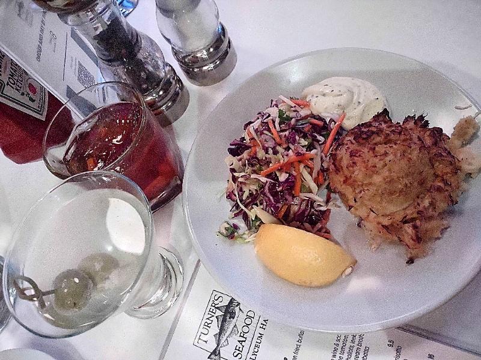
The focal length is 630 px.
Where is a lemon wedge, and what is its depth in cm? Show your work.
Location: (301, 255)
Endpoints: (255, 240), (349, 272)
Apparent size = sqrt((349 - 255)^2 + (272 - 240)^2) = 99 px
True size: about 5.9 cm
Depth = focal length * true size / apparent size = 630 * 5.9 / 99 = 37.5 cm
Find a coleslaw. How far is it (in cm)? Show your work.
Location: (281, 170)
Endpoints: (252, 240), (307, 102)
Apparent size = sqrt((307 - 252)^2 + (240 - 102)^2) = 149 px
True size: about 10.3 cm
Depth = focal length * true size / apparent size = 630 * 10.3 / 149 = 43.6 cm
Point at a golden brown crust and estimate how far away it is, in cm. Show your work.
Location: (397, 179)
Endpoints: (358, 126), (438, 236)
Apparent size = sqrt((438 - 358)^2 + (236 - 126)^2) = 136 px
True size: about 8.2 cm
Depth = focal length * true size / apparent size = 630 * 8.2 / 136 = 38.0 cm
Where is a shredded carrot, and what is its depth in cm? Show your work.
Location: (287, 162)
Endpoints: (260, 173), (312, 153)
Apparent size = sqrt((312 - 260)^2 + (173 - 153)^2) = 56 px
True size: about 3.8 cm
Depth = focal length * true size / apparent size = 630 * 3.8 / 56 = 42.8 cm
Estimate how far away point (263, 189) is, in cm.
43.6
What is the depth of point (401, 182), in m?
0.375
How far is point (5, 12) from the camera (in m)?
0.392
